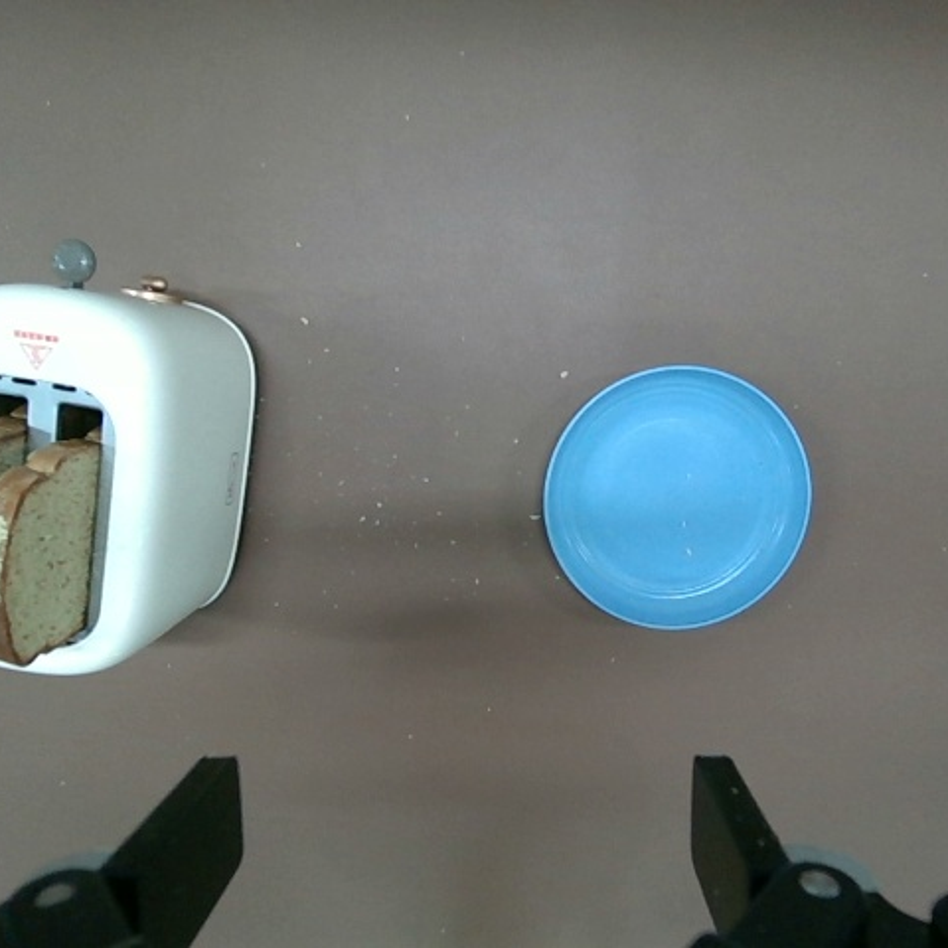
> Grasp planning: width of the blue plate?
approx. 20 cm
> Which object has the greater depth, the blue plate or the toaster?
the blue plate
